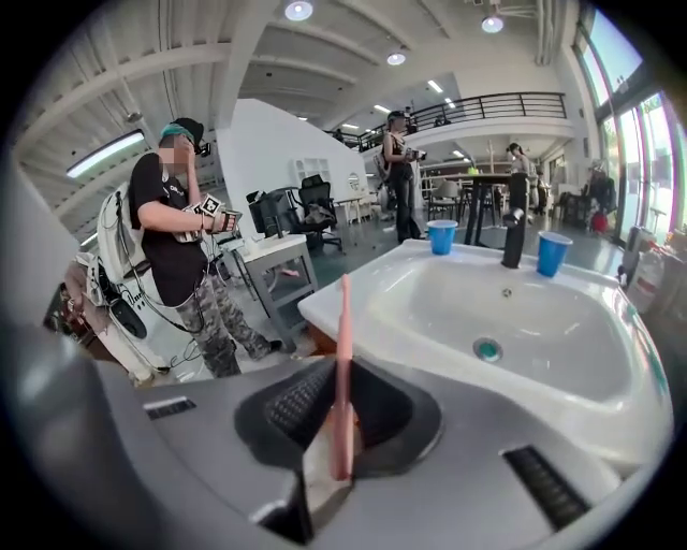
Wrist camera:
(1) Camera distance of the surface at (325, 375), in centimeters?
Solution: I'd say 9.3 cm.
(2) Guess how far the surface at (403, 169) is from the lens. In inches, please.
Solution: Depth: 62.9 in.
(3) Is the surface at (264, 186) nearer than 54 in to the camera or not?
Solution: No.
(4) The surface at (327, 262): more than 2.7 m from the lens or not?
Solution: No.
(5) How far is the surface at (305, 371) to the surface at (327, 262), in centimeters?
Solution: I'd say 187.3 cm.
